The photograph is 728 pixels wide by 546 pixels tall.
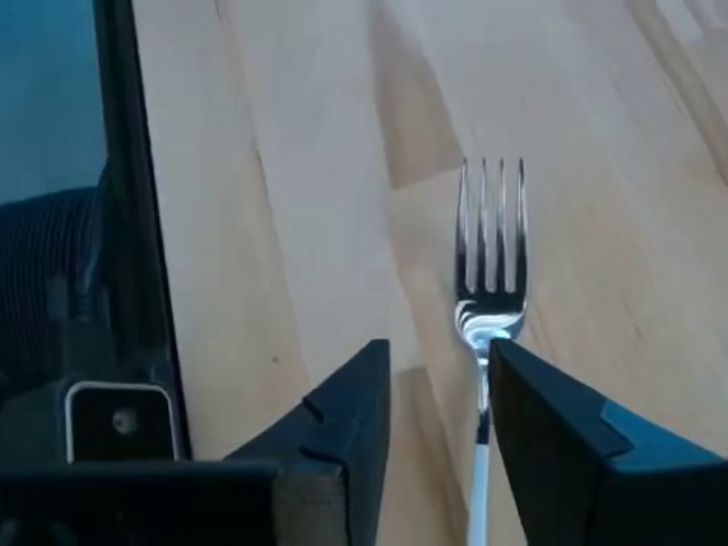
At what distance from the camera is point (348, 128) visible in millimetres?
206

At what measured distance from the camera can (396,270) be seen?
0.184 metres

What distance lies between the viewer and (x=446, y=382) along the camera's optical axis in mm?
169

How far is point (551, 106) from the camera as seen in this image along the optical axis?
0.610 feet

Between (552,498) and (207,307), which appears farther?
(207,307)

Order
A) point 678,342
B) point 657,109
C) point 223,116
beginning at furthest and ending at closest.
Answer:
point 223,116 → point 657,109 → point 678,342

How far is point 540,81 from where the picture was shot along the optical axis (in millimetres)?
190

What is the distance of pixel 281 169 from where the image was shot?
20.9 centimetres

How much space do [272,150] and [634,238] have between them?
0.147 meters

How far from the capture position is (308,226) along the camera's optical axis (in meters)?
0.198

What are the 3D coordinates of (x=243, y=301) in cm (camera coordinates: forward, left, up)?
(19.7, 4.7, -1.1)

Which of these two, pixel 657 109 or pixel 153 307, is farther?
pixel 153 307

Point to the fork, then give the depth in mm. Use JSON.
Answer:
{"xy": [490, 316], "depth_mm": 169}

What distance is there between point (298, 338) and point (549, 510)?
12.7 centimetres

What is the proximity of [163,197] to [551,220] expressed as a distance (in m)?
0.163

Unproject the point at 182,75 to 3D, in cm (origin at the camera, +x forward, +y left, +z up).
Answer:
(23.8, 8.5, 9.3)

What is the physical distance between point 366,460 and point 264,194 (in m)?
0.156

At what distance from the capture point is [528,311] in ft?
0.552
